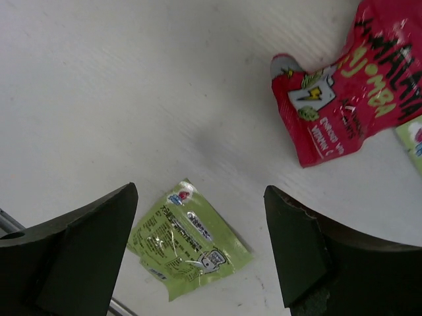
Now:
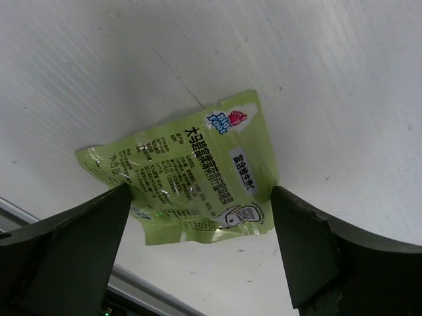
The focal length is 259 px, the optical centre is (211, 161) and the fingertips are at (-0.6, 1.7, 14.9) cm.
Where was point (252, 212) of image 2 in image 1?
[218, 255]
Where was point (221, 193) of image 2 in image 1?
[192, 243]
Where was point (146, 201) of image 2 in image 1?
[154, 259]
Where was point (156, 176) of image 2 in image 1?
[154, 239]
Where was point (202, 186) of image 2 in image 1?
[178, 240]
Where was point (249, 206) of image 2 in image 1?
[214, 250]
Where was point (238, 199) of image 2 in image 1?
[205, 246]
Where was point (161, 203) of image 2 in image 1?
[162, 258]
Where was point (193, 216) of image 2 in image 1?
[183, 265]
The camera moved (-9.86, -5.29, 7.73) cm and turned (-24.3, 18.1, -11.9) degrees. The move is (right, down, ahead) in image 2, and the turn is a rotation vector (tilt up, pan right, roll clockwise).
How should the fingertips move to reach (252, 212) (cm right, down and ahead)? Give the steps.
Same point in image 1: (218, 255)
Lens distortion: small
Corrected for the turn = (218, 255) rotated by (24.3, -18.1, 11.9) degrees = (127, 134)
Parallax in x = 127 - 252 = -125 px
Pixels from centre = 127 - 211 = -84 px
Depth = (focal length · move right - pixels from centre · move ahead) / parallax = (259 · (-9.86) - (-84) · 7.73) / (-125) = (-2553.74 - (-649.32)) / (-125) = -1904.42 / (-125) = 15.2 cm
Right of the camera = (x - centre x) · depth / focal length = (252 - 211) · 15.2 / 259 = 2.4 cm
Down from the camera = (y - centre y) · depth / focal length = (212 - 161) · 15.2 / 259 = 3.0 cm
From the fingertips = (right, down, depth) - fingertips = (2.4, 3.0, 15.2) - (-0.6, 1.7, 14.9) = (3.0, 1.3, 0.3) cm
Between the fingers? maybe
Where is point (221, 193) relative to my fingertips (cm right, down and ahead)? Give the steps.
Same point in image 1: (192, 243)
Lens distortion: small
Corrected for the turn = (192, 243) rotated by (24.3, -18.1, 11.9) degrees = (101, 117)
Parallax in x = 101 - 221 = -120 px
Pixels from centre = 101 - 211 = -110 px
Depth = (focal length · move right - pixels from centre · move ahead) / parallax = (259 · (-9.86) - (-110) · 7.73) / (-120) = (-2553.74 - (-850.3)) / (-120) = -1703.44 / (-120) = 14.2 cm
Right of the camera = (x - centre x) · depth / focal length = (221 - 211) · 14.2 / 259 = 0.5 cm
Down from the camera = (y - centre y) · depth / focal length = (193 - 161) · 14.2 / 259 = 1.8 cm
From the fingertips = (right, down, depth) - fingertips = (0.5, 1.8, 14.2) - (-0.6, 1.7, 14.9) = (1.1, 0.1, -0.7) cm
Between the fingers? yes
